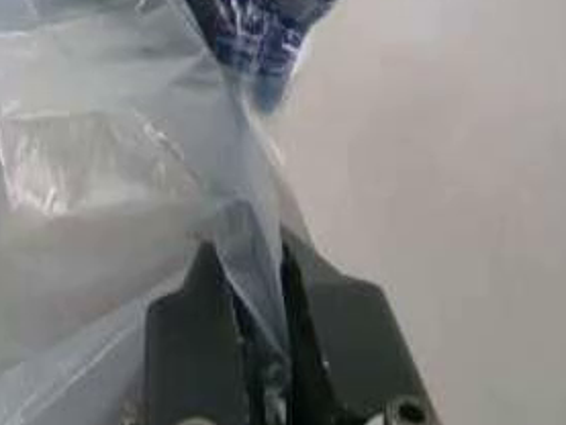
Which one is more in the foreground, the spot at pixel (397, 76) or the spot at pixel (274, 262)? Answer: spot at pixel (274, 262)
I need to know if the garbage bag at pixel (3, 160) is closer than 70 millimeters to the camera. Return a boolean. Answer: False
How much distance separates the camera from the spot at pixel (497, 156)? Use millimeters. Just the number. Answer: 451
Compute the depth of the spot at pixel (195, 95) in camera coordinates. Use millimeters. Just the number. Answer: 133
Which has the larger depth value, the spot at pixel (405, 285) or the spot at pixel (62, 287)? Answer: spot at pixel (405, 285)
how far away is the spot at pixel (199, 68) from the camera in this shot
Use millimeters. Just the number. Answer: 136
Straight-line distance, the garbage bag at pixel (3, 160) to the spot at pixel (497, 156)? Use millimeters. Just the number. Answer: 374
